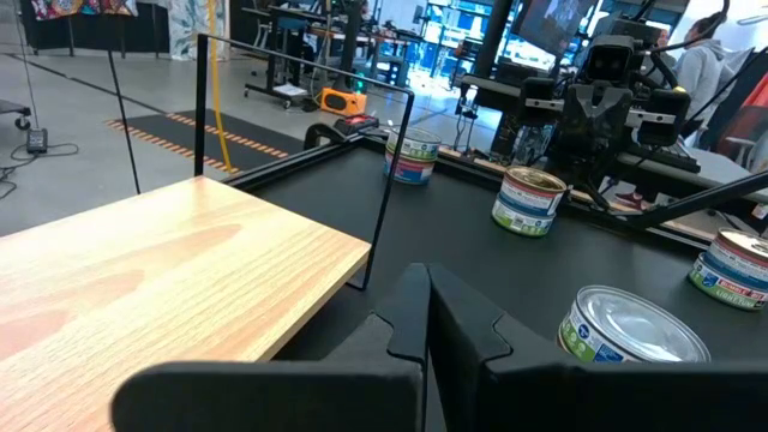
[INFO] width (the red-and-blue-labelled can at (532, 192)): 8.1 cm
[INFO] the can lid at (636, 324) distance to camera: 26.6 cm
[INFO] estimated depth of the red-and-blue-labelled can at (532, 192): 52.2 cm
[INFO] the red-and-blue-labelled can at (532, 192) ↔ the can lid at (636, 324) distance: 27.9 cm
